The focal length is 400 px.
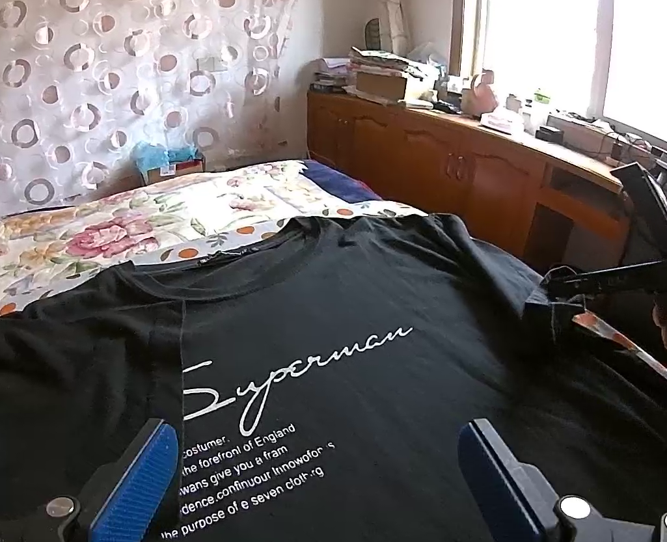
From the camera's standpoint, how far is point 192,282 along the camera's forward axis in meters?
0.33

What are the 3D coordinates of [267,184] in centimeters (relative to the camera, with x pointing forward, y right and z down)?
(132.8, -21.9, -29.4)

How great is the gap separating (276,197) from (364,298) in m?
0.95

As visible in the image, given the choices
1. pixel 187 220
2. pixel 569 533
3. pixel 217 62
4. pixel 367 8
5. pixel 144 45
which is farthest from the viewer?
pixel 367 8

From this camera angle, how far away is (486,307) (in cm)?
32.6

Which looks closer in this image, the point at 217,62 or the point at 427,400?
the point at 427,400

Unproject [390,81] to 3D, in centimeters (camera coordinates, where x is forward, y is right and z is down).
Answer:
(167.5, 26.1, -86.1)

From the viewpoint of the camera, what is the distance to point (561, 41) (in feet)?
4.53

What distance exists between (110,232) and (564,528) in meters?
1.17

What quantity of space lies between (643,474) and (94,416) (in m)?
0.34

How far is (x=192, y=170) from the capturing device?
1740 millimetres

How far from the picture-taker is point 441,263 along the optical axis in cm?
38.5

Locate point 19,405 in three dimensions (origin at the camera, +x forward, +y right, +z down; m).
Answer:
(0.192, -0.203, 0.080)

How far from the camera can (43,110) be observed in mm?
1384

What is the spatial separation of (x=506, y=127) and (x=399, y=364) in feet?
4.61

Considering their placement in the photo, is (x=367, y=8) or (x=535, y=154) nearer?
(x=535, y=154)

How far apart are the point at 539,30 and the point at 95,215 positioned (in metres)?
1.96

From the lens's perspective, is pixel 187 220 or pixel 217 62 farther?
pixel 217 62

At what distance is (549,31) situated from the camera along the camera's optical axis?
1409 millimetres

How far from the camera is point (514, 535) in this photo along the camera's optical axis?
0.07 metres

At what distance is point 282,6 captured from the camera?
1.81m

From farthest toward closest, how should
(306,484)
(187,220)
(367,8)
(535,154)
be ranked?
(367,8) → (535,154) → (187,220) → (306,484)

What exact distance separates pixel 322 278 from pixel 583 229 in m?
1.35
